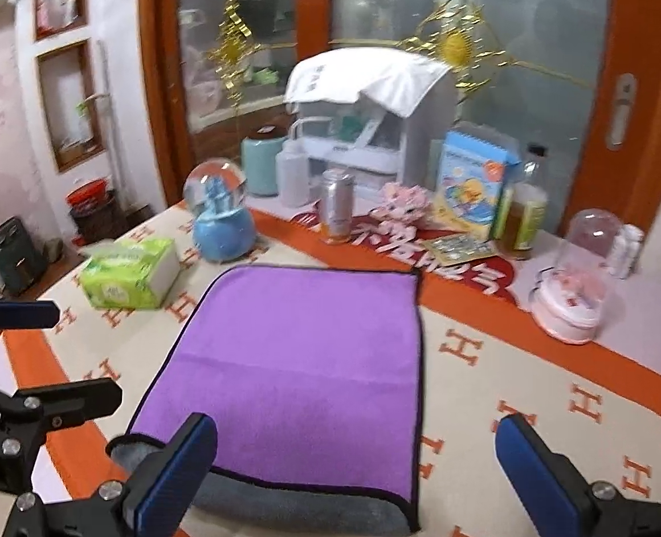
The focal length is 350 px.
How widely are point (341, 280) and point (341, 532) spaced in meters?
0.319

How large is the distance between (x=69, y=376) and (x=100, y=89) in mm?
1600

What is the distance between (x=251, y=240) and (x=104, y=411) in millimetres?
425

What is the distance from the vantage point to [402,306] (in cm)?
43.1

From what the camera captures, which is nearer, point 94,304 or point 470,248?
point 94,304

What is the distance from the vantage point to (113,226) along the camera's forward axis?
4.507 feet

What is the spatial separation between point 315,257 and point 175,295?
0.217 m

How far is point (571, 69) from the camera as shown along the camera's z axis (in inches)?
18.58

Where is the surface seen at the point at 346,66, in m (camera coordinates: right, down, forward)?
(0.022, -0.382, 0.577)

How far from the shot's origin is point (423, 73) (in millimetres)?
532

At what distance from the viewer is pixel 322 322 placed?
414 millimetres

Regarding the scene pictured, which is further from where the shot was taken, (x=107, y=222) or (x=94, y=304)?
(x=107, y=222)

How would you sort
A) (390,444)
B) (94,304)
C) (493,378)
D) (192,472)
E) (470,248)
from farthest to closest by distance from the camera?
(470,248), (94,304), (493,378), (390,444), (192,472)

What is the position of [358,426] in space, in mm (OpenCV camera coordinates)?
(25, 147, 302)

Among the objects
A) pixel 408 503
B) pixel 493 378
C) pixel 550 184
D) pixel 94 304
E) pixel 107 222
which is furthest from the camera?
pixel 107 222

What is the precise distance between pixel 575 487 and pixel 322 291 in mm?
408

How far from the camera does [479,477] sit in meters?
0.253

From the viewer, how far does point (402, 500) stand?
0.734 feet

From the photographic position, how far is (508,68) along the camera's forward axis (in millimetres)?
549

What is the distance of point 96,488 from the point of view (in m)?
0.236

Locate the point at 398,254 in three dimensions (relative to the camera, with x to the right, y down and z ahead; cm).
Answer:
(10.5, -2.3, 54.0)

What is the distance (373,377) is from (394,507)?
0.479 ft

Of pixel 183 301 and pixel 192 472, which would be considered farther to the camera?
pixel 183 301
